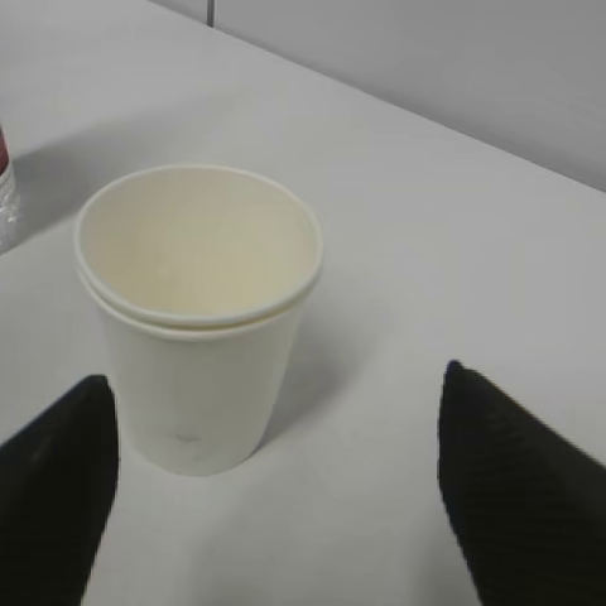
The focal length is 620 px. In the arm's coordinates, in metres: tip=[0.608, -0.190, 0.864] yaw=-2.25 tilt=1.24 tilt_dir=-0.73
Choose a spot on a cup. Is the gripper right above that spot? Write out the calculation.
Cup: at (201, 328)
Going straight down, the gripper lands at: (229, 593)
Offset right in the image ≈ -0.017 m
Offset up in the image ≈ 0.038 m
Image right, in the arm's axes = (cos(yaw), sin(yaw)) = (cos(-2.25), sin(-2.25)) = (-0.628, -0.778)
Image up, in the arm's axes = (-sin(yaw), cos(yaw)) = (0.778, -0.628)
Move = offset right × image right + offset up × image up = -0.017 × (-0.628, -0.778) + 0.038 × (0.778, -0.628) = (0.040, -0.011) m
New position = tip + move = (0.608, -0.190) + (0.040, -0.011) = (0.648, -0.201) m
Length of the move = √(0.040² + (-0.011)²) = 0.041 m
Lined up (within 0.02 m)? 0.041 ≥ 0.02, so no
